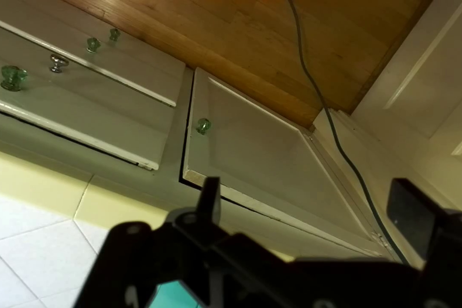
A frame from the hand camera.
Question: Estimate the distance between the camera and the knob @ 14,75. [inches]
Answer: 17.2

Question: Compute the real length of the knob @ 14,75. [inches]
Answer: 1.3

